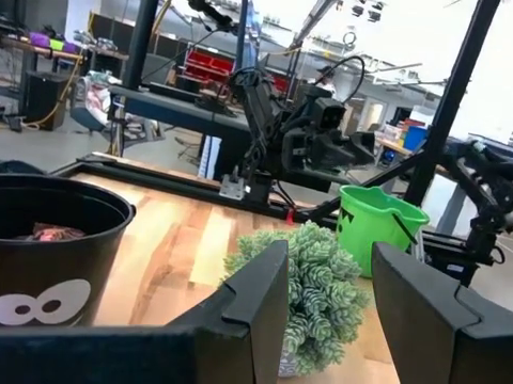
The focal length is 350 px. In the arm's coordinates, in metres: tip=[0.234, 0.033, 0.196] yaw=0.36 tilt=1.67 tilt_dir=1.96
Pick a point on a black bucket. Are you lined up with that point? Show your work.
Black bucket: at (30, 282)
Going straight down, the gripper lands: below the image
Offset right in the image ≈ -0.179 m
Offset up in the image ≈ 0.122 m
Image right, in the arm's axes = (cos(yaw), sin(yaw)) = (cos(0.36), sin(0.36)) = (0.936, 0.352)
Image up, in the arm's axes = (-sin(yaw), cos(yaw)) = (-0.352, 0.936)
Move = offset right × image right + offset up × image up = -0.179 × (0.936, 0.352) + 0.122 × (-0.352, 0.936) = (-0.210, 0.051) m
Goal = tip + move = (0.234, 0.033) + (-0.210, 0.051) = (0.024, 0.084) m
Length of the move = √((-0.210)² + 0.051²) = 0.216 m
Lined up (within 0.02 m)? 0.216 ≥ 0.02, so no
